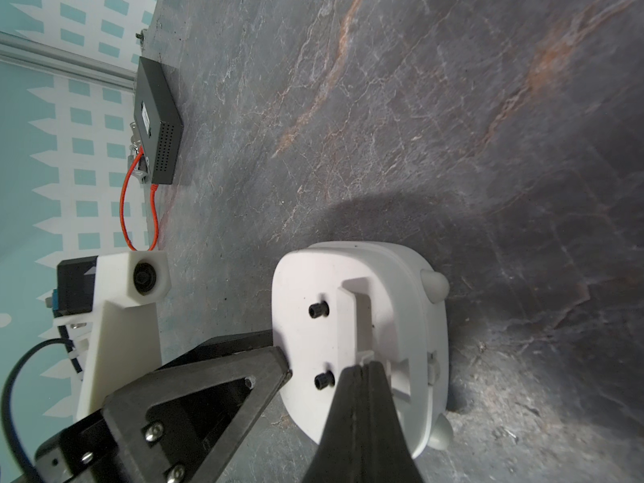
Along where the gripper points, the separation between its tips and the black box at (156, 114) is 12.9 in.
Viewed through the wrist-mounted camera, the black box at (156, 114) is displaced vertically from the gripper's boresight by 2.3 in up.
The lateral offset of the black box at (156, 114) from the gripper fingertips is 11.0 in to the left.
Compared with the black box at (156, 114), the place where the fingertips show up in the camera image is lower.
